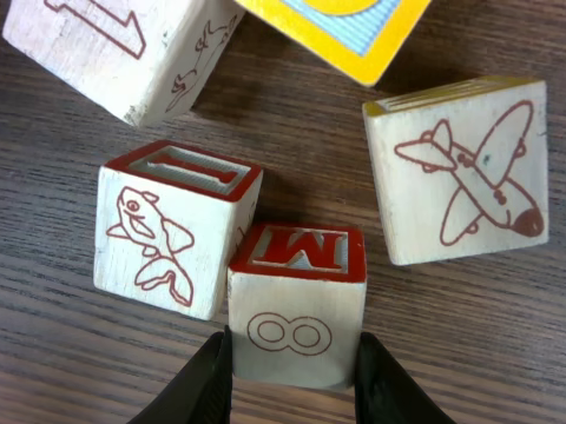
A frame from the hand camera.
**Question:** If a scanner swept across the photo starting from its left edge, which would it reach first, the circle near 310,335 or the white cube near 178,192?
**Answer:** the white cube

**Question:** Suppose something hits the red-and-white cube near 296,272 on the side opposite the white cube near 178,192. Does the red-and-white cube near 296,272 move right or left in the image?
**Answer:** left

